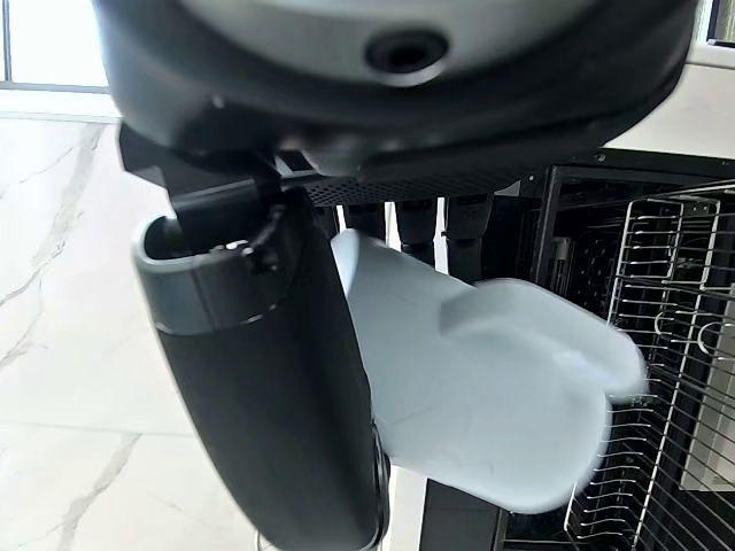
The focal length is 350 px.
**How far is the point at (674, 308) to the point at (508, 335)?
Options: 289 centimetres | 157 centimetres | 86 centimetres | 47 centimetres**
47 centimetres

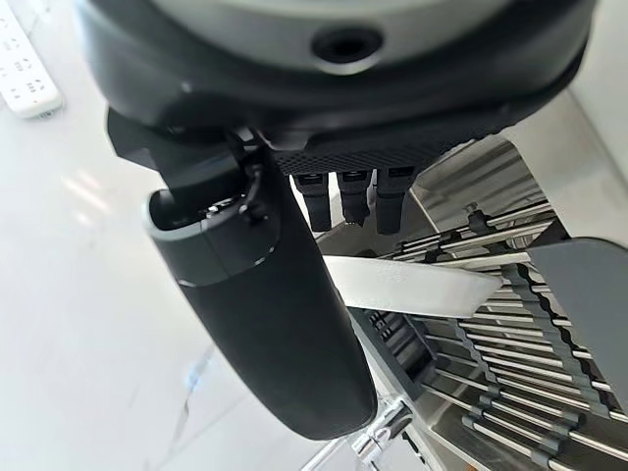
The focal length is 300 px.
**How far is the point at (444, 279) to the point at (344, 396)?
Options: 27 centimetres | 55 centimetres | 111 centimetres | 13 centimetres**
13 centimetres

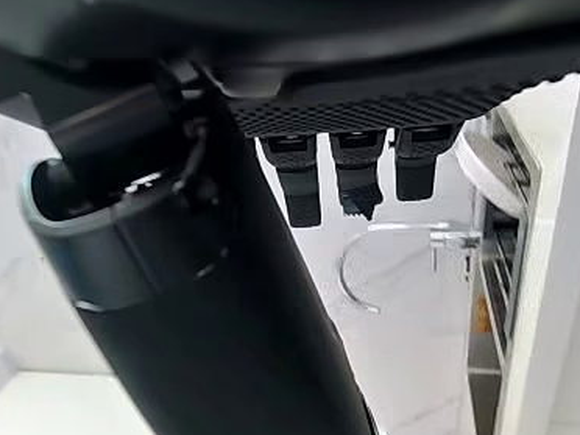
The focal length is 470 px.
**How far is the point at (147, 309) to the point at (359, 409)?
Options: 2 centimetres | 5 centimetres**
5 centimetres

